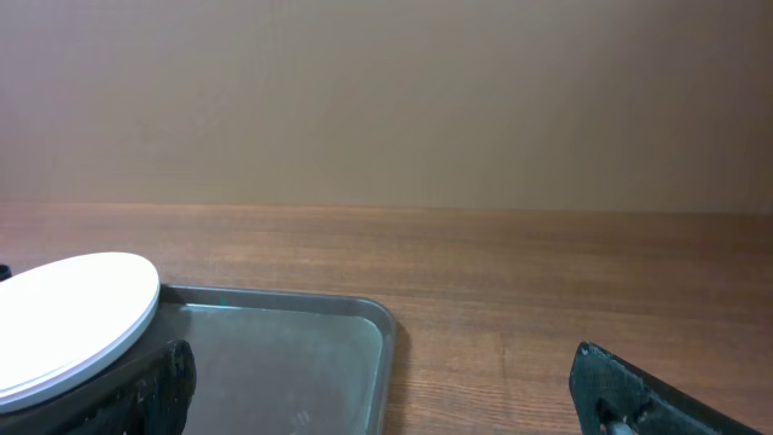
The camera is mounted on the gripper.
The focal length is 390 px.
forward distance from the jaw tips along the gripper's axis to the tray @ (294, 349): 199 millimetres
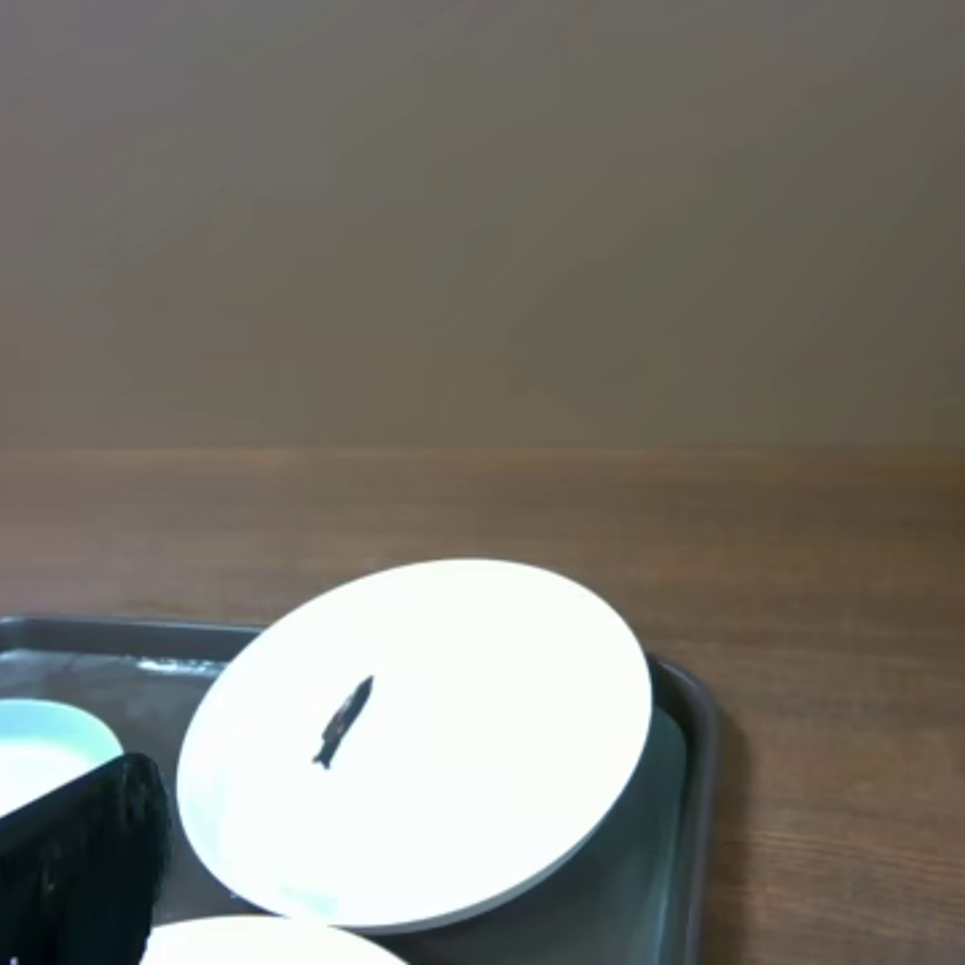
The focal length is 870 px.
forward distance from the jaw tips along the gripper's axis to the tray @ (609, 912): 128 millimetres
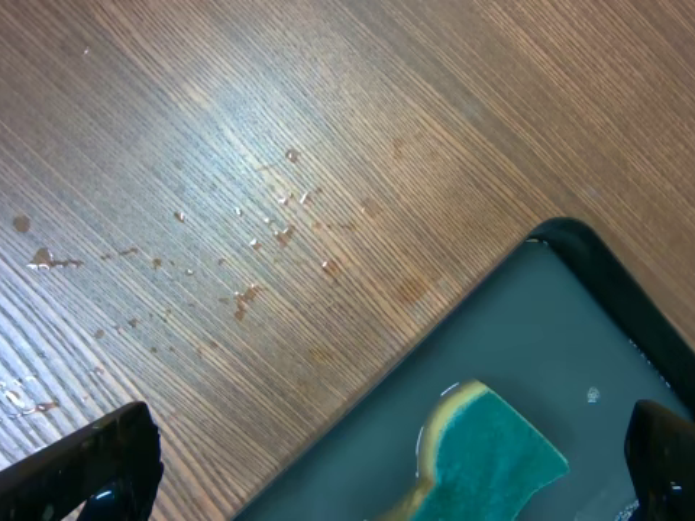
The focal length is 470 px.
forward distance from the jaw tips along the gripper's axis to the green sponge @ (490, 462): 105 millimetres
